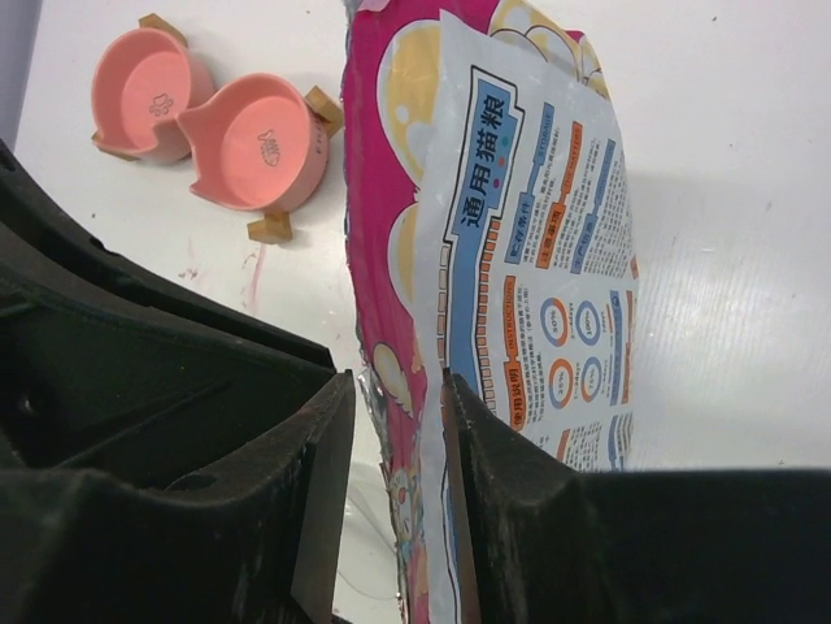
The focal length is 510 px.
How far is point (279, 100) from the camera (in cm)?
49.3
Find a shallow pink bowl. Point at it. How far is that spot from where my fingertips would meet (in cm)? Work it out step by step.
Where the fingertips would meet: at (398, 382), depth: about 14.9 cm
Shallow pink bowl: at (257, 142), depth: about 50.3 cm
Forward = object depth - fingertip depth = 50.3 - 14.9 = 35.4 cm
Right of the fingertips: about -15.4 cm
Down from the fingertips: about -19.1 cm
Total distance = sqrt(forward^2 + right^2 + down^2) = sqrt(35.4^2 + (-15.4)^2 + (-19.1)^2) = 43.1 cm
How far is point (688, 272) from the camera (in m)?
0.406
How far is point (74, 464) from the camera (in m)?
0.128
